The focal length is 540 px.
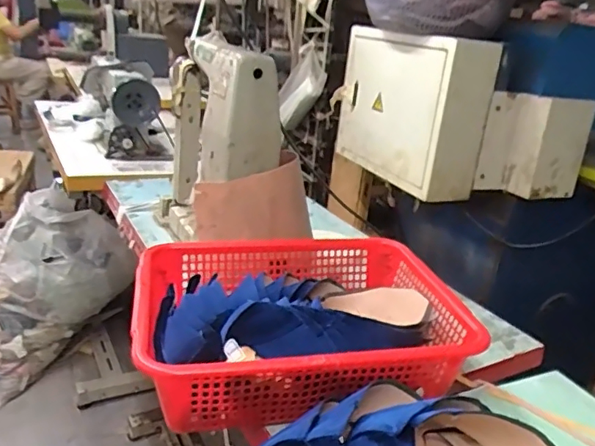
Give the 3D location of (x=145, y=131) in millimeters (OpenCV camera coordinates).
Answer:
(-463, -279, 1673)

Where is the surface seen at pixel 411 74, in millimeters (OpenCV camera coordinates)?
(271, -353, 1289)

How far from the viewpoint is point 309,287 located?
78.4 centimetres

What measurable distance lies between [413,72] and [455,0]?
0.581ft

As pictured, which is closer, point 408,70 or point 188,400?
point 188,400

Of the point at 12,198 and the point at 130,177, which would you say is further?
the point at 12,198

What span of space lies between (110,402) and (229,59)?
120.3 centimetres

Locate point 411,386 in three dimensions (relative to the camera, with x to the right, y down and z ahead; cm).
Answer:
(13.7, 19.6, 64.6)

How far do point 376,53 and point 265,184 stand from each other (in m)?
0.704

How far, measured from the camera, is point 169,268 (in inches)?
32.38

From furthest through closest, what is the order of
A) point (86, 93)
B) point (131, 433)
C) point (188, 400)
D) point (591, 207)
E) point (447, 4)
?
point (86, 93) > point (131, 433) > point (591, 207) > point (447, 4) > point (188, 400)

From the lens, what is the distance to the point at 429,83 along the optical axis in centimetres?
123.9

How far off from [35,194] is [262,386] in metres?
1.278

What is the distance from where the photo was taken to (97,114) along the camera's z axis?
161.6cm

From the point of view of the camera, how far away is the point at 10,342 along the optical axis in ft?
5.314

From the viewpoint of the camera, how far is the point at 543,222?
1.392 meters

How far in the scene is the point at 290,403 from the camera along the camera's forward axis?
0.629 meters

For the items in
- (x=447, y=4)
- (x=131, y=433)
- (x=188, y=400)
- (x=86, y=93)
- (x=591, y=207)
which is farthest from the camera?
(x=86, y=93)

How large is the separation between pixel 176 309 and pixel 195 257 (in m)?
0.141

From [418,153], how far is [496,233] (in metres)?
0.309

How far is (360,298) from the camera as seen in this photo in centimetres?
80.2

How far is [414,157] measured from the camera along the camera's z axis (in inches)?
52.14

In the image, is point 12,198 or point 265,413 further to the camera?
point 12,198
